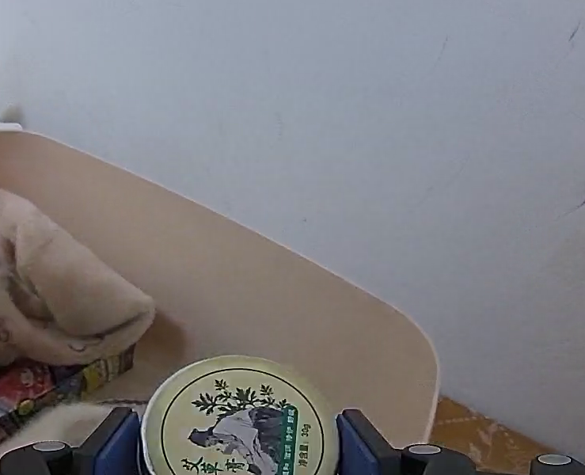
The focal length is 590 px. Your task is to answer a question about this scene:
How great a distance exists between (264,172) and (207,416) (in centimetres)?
28.9

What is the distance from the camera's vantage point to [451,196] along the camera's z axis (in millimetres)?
354

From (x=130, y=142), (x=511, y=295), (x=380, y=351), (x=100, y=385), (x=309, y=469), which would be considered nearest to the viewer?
(x=309, y=469)

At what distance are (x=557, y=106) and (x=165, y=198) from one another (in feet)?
0.75

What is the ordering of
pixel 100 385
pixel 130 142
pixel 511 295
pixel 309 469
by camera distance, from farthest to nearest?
pixel 130 142, pixel 511 295, pixel 100 385, pixel 309 469

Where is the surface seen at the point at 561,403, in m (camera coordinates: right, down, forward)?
(0.196, 0.115, 0.379)

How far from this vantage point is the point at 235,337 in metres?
0.32

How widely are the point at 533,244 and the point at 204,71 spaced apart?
0.24m

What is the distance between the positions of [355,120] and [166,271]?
14.7 cm

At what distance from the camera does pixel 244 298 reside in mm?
311

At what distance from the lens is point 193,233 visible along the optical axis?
310mm

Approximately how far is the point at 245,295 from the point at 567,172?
7.91 inches

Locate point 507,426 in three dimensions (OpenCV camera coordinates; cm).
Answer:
(16.3, 13.8, 40.3)

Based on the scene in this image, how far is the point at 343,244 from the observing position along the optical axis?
15.56 inches

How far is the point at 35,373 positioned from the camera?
11.53 inches

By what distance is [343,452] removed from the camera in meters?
0.12

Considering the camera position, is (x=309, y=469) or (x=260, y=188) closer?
(x=309, y=469)

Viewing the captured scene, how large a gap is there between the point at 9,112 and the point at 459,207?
0.37 metres

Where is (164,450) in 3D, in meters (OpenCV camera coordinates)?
(-0.026, 0.043, 0.111)

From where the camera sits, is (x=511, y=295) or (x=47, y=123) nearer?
(x=511, y=295)

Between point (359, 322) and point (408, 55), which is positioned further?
point (408, 55)

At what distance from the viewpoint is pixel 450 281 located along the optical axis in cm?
37.7

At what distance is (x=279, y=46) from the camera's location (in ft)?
1.16
